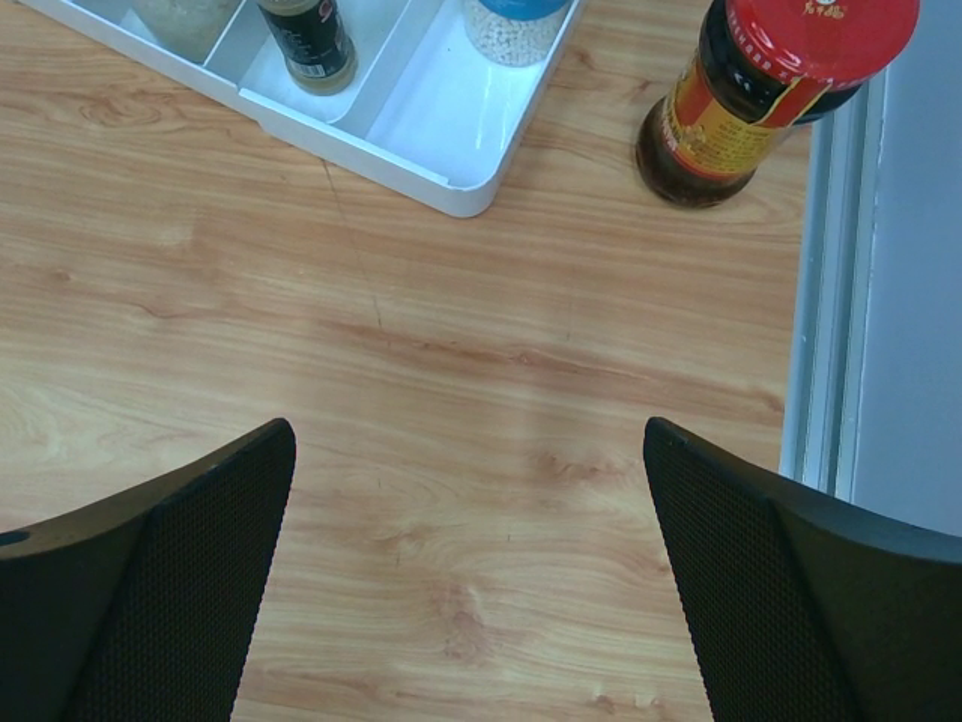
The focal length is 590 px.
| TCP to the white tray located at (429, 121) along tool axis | 23.8 centimetres |
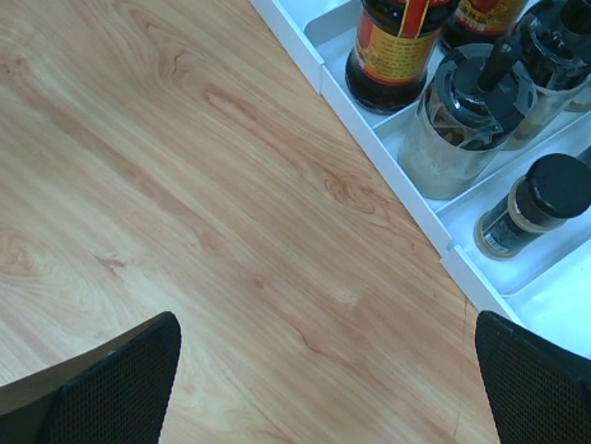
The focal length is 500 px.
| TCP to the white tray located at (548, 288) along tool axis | 15.1 centimetres |
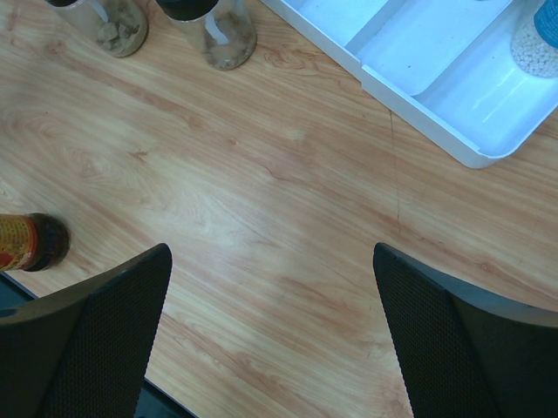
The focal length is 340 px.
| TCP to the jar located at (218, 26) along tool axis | 23.3 centimetres |
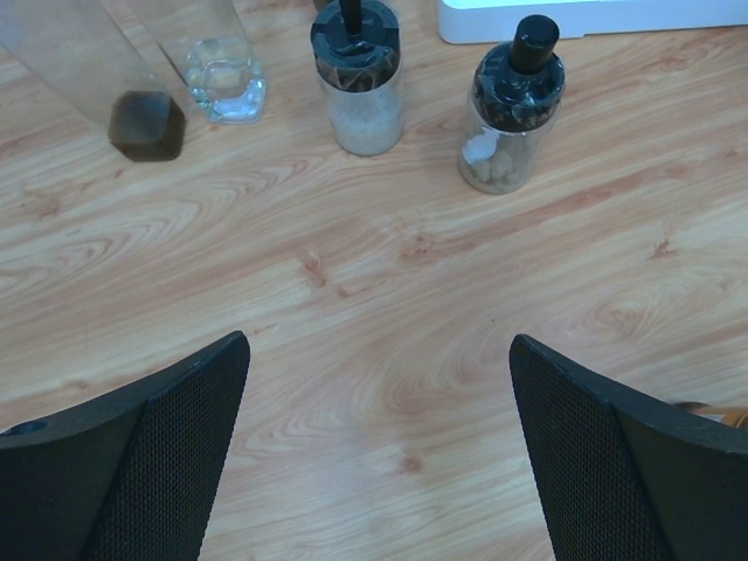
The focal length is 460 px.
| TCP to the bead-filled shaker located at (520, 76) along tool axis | 20.1 centimetres |
